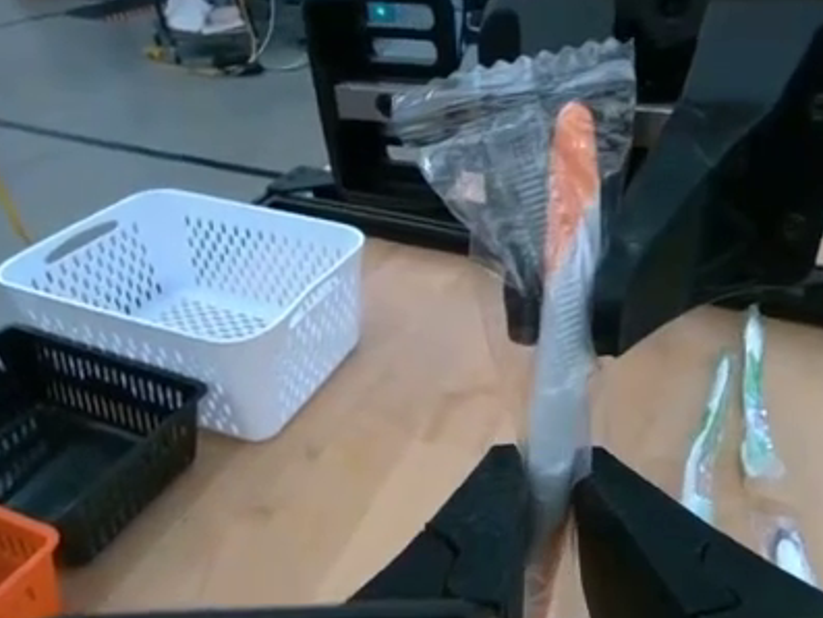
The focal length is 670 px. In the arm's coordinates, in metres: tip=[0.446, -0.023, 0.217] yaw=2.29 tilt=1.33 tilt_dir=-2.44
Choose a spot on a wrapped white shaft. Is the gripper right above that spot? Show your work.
Wrapped white shaft: pixel (548, 422)
Where the gripper would land: (548, 470)
Gap right in the image ≈ -0.002 m
Gap up in the image ≈ -0.007 m (measured in the arm's xy plane; from this camera angle, the point appears above the landing spot)
Image right, in the arm's axes = (cos(yaw), sin(yaw)) = (cos(2.29), sin(2.29)) = (-0.659, 0.752)
Image up, in the arm's axes = (-sin(yaw), cos(yaw)) = (-0.752, -0.659)
Move = gap right · image right + gap up · image up = -0.002 · (-0.659, 0.752) + (-0.007) · (-0.752, -0.659) = (0.007, 0.003) m
New position = tip + move = (0.446, -0.023) + (0.007, 0.003) = (0.453, -0.020) m
Distance to move = √(0.007² + 0.003²) = 0.008 m
Lined up (within 0.02 m)? 0.008 < 0.02, so yes
